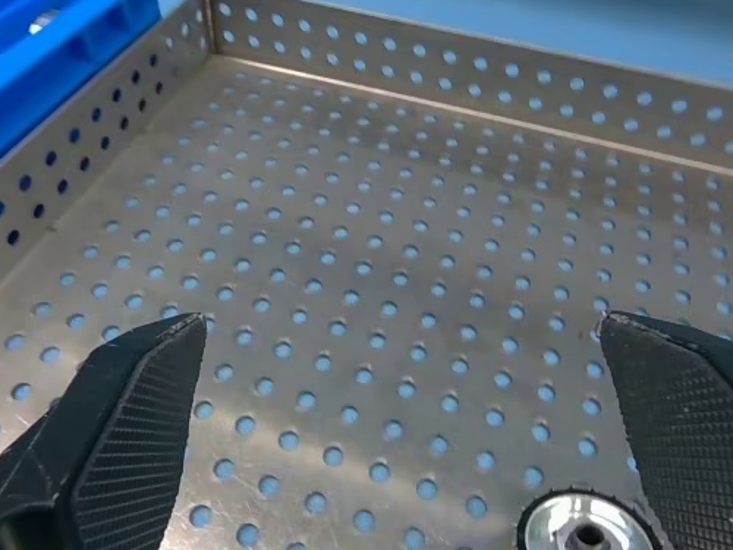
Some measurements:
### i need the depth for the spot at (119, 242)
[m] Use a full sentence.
In camera coordinates, the spot at (119, 242) has a depth of 0.259 metres.

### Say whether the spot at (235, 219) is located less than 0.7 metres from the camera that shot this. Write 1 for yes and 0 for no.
1

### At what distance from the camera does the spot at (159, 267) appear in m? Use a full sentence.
The distance between the lens and the spot at (159, 267) is 0.253 metres.

